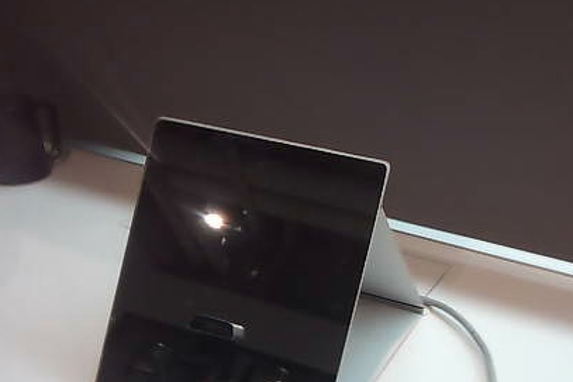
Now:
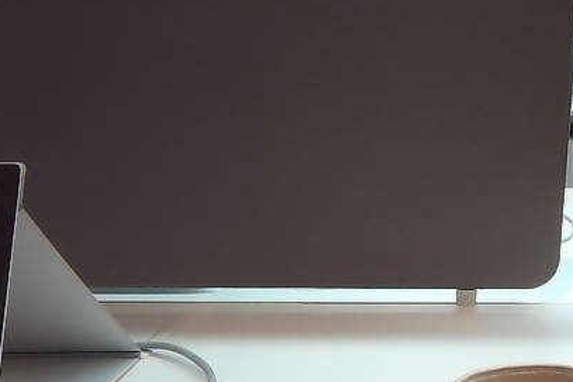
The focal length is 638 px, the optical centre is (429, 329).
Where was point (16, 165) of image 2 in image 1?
[382, 164]
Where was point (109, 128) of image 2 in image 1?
[433, 77]
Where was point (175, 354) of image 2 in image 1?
[454, 320]
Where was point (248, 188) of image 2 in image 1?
[551, 160]
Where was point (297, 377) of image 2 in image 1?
[566, 379]
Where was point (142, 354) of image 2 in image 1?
[425, 310]
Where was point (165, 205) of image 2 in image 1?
[465, 158]
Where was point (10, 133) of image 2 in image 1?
[341, 62]
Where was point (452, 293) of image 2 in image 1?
out of view
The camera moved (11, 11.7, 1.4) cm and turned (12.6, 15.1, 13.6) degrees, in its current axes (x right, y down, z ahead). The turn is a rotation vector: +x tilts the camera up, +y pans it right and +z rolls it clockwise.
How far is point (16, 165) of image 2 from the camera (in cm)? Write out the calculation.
Same point in image 1: (382, 164)
Lens distortion: small
With the camera's turn undone = (382, 164) rotated by (-12.6, -15.1, -13.6) degrees = (188, 338)
Parallax in y = 338 - 165 = 173 px
Pixels from centre = 338 - 329 = 9 px
Depth = (focal length * move down - pixels from centre * move ahead) / parallax = (638 * 11.7 - 9 * 1.4) / 173 = (7464.6 - 12.6) / 173 = 7452 / 173 = 43.1 cm
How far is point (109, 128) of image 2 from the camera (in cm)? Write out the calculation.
Same point in image 1: (433, 77)
Lens distortion: small
With the camera's turn undone = (433, 77) rotated by (-12.6, -15.1, -13.6) degrees = (224, 246)
Parallax in y = 246 - 128 = 118 px
Pixels from centre = 246 - 329 = -83 px
Depth = (focal length * move down - pixels from centre * move ahead) / parallax = (638 * 11.7 - (-83) * 1.4) / 118 = (7464.6 - (-116.2)) / 118 = 7580.8 / 118 = 64.2 cm
